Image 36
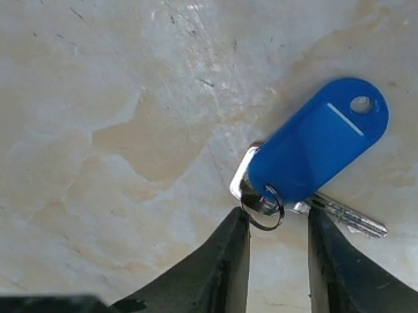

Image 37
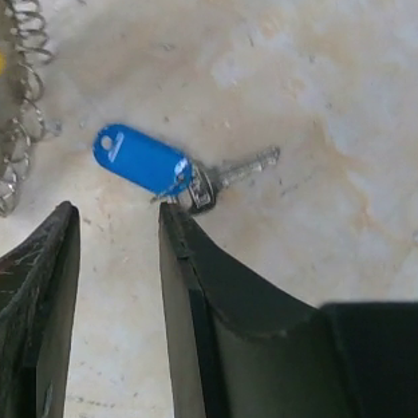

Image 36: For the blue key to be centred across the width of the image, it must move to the left.
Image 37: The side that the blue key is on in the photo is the left.
